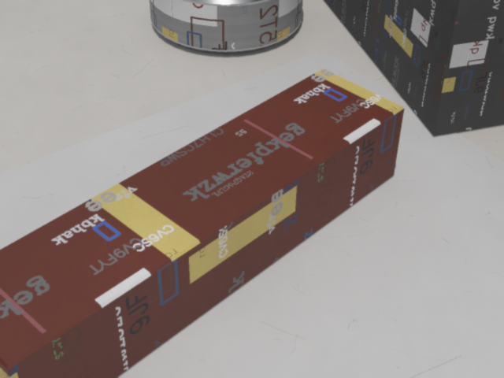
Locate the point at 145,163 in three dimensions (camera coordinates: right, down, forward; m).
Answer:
(-0.047, -0.011, 0.355)

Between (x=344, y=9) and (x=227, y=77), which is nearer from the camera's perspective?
(x=227, y=77)

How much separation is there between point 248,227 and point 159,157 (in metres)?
0.090

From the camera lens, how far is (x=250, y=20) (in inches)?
16.30

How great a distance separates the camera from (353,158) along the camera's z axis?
316mm

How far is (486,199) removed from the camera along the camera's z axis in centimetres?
33.9

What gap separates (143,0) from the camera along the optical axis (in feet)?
1.564

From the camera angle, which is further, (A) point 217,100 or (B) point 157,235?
(A) point 217,100

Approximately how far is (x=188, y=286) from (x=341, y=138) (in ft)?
0.279

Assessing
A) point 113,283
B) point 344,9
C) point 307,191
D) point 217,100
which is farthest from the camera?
point 344,9

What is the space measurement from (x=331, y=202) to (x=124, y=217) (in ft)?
0.287

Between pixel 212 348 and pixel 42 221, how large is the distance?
0.095m

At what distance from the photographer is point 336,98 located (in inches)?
13.03

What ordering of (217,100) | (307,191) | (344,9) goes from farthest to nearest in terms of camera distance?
(344,9), (217,100), (307,191)

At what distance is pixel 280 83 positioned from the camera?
40.7 cm

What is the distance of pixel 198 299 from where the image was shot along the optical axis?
0.280m

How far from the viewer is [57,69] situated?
41.5 cm

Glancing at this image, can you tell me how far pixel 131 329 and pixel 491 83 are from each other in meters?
0.201

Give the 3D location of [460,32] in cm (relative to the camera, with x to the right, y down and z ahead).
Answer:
(8.7, -6.5, 34.0)

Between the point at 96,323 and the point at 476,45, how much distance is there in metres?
0.203

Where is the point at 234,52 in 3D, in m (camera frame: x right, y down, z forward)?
(-0.009, -0.072, 0.426)

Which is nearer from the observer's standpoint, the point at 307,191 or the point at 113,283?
the point at 113,283

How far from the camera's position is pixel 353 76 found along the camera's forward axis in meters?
0.413
